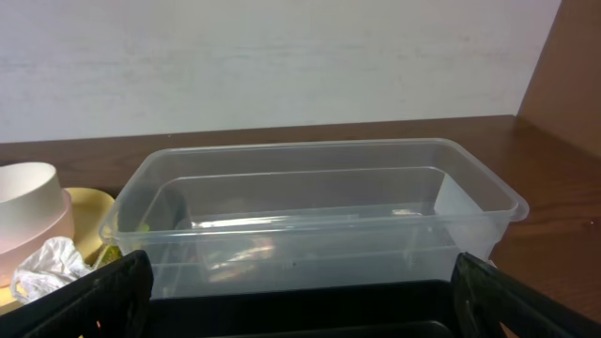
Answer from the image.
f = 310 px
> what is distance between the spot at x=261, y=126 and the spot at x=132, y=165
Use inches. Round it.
10 in
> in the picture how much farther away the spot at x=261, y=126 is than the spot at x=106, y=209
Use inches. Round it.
10 in
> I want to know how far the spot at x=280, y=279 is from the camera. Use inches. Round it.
9 in
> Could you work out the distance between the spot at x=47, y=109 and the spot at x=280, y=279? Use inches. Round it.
23 in
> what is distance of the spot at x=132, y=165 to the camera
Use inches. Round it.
19 in
